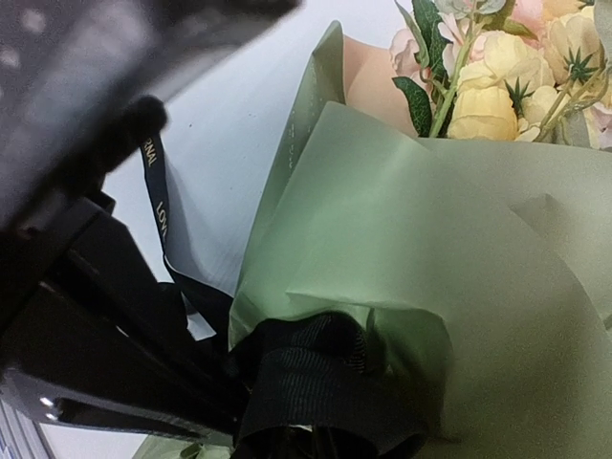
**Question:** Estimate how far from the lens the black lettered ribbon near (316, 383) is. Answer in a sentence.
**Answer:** The photo places the black lettered ribbon near (316, 383) at a depth of 7 cm.

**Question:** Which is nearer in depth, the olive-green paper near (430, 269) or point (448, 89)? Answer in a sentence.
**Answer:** Measured from the camera, the closer of the olive-green paper near (430, 269) and point (448, 89) is the olive-green paper near (430, 269).

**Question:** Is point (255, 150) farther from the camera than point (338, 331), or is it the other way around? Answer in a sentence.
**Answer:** Measured from the camera, the farther of point (255, 150) and point (338, 331) is point (255, 150).

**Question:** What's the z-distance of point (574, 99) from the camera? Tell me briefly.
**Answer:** The camera depth at point (574, 99) is 11 cm.

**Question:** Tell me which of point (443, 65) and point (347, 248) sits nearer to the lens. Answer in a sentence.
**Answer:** Of point (443, 65) and point (347, 248), nearest the camera position is point (347, 248).

